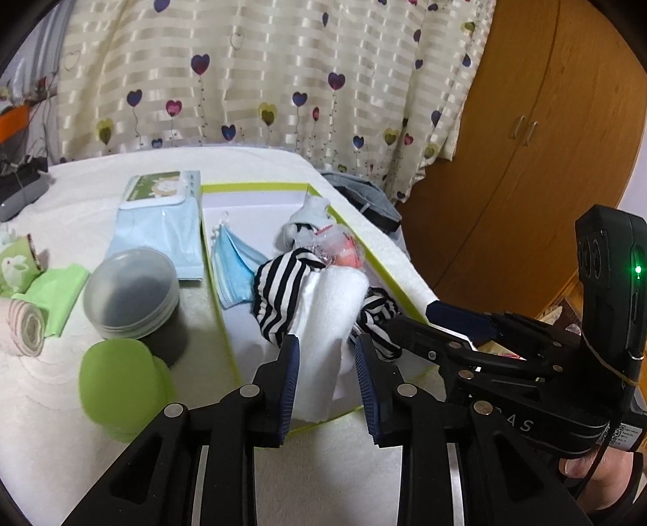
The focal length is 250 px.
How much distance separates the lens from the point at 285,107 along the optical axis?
2.109 ft

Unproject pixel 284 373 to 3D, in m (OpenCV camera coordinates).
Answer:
(-0.015, 0.041, 0.089)

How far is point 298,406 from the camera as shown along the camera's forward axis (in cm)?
12.1

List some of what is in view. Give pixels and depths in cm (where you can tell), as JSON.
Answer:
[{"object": "green cloth", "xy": [58, 293]}, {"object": "rolled bandage", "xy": [24, 326]}, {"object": "wooden wardrobe", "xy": [533, 140]}, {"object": "rolled white towel", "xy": [334, 301], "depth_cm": 15.6}, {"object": "black-and-white striped cloth", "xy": [281, 293], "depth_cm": 17.8}, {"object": "frosted lid", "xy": [132, 293], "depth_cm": 12.4}]

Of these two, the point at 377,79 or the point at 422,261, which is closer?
the point at 377,79

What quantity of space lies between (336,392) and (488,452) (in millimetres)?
136

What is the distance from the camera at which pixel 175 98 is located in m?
0.49

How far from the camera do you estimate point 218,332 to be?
0.18m

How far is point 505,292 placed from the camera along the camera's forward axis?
0.74 metres

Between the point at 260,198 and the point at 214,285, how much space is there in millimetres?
178

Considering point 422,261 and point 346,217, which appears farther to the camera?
point 422,261

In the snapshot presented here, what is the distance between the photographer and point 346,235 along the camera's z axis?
0.756 feet

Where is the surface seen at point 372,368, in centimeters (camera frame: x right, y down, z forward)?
(1.9, 4.1, 9.2)

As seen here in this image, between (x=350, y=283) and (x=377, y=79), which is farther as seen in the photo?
(x=377, y=79)

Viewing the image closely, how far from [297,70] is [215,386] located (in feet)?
2.48

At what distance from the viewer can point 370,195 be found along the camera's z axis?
0.79 metres

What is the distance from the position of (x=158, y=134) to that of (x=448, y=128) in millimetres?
978

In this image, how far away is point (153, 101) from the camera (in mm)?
445
